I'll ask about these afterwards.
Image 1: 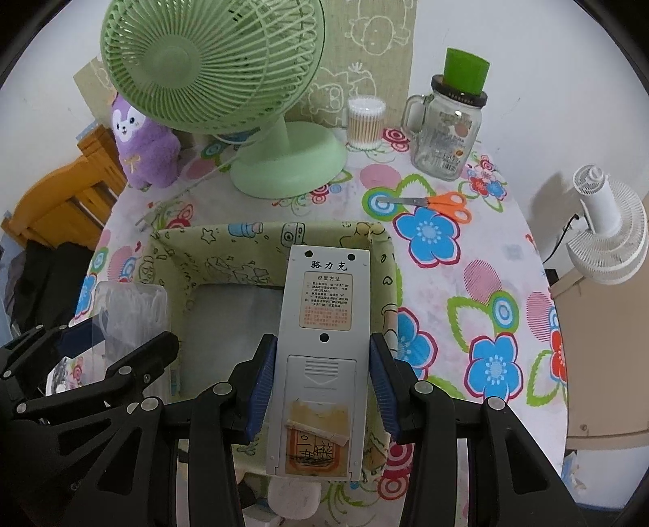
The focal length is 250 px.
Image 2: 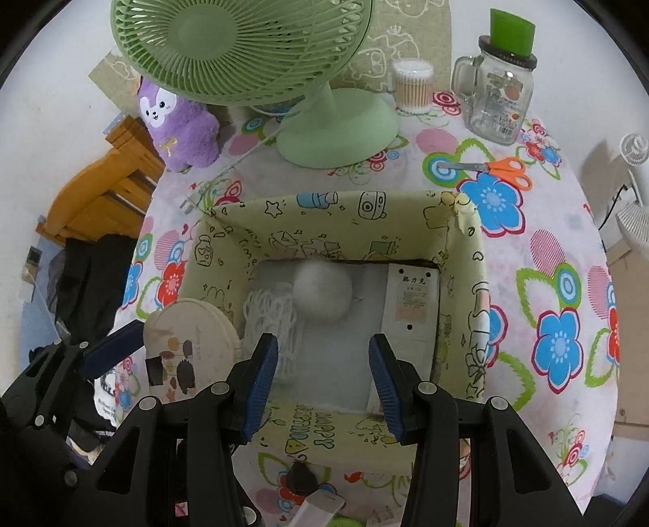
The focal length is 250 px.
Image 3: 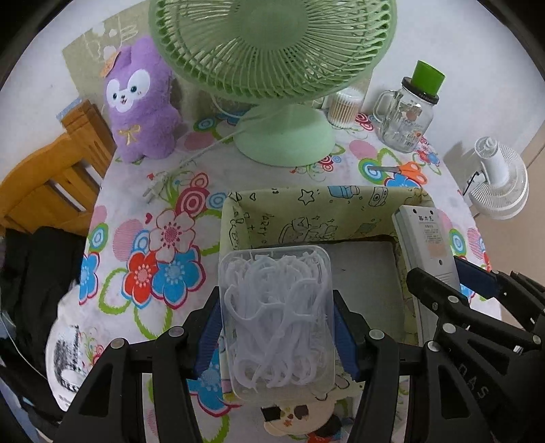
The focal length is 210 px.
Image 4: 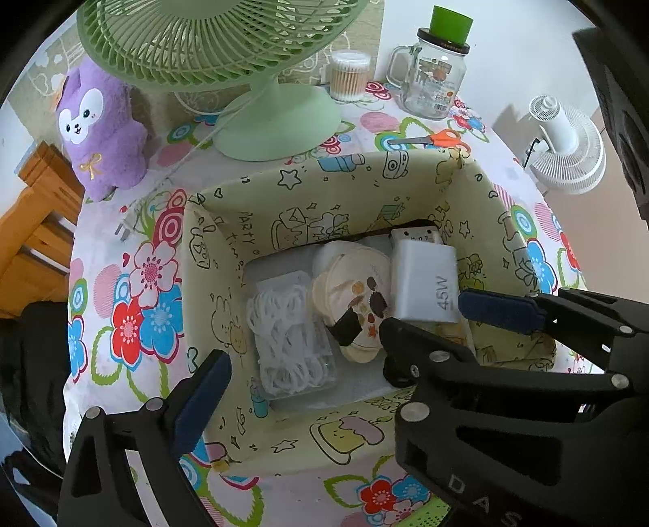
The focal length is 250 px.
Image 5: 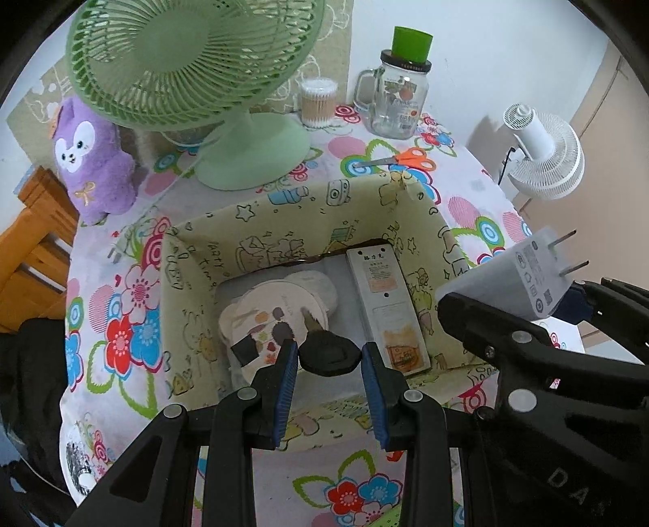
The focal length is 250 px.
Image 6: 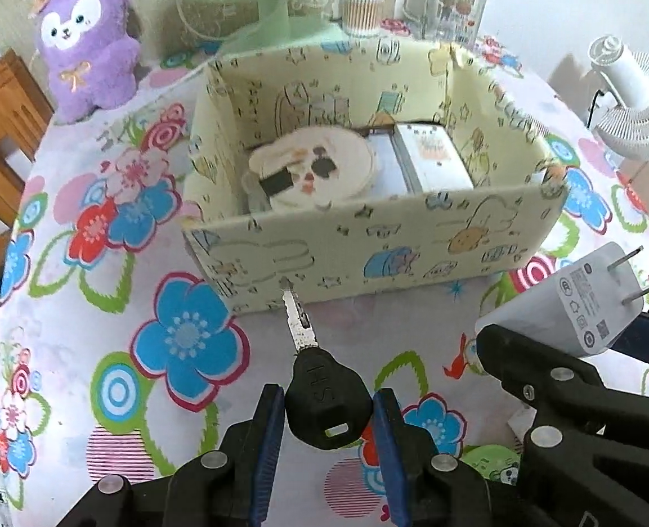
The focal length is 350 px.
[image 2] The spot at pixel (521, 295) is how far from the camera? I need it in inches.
7.3 in
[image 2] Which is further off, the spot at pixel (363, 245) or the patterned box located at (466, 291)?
The spot at pixel (363, 245)
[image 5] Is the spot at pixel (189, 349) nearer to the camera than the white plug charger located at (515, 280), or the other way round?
The white plug charger located at (515, 280)
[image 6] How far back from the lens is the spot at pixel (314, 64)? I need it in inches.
8.7 in
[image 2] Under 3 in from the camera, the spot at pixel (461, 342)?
No
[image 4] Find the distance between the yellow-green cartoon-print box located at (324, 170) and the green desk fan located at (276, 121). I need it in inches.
7.5 in
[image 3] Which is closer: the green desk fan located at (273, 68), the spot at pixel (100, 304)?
The green desk fan located at (273, 68)
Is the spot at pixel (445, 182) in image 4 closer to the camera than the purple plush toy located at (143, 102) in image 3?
Yes
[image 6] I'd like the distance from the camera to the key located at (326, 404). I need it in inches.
4.2 in
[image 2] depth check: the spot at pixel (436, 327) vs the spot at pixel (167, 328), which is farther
The spot at pixel (436, 327)
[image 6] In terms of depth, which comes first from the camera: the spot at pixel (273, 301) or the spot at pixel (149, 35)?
The spot at pixel (273, 301)
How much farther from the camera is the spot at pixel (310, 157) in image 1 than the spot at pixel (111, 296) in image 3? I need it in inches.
4.1 in
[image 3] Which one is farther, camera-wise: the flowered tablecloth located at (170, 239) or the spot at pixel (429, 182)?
The spot at pixel (429, 182)
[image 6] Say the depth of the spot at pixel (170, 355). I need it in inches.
8.3 in
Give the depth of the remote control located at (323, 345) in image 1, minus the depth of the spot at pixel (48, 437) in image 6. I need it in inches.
-2.5 in
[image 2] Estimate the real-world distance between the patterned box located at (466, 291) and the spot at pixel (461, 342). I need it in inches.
1.1 in
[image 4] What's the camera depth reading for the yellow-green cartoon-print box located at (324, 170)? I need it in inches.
5.3 in
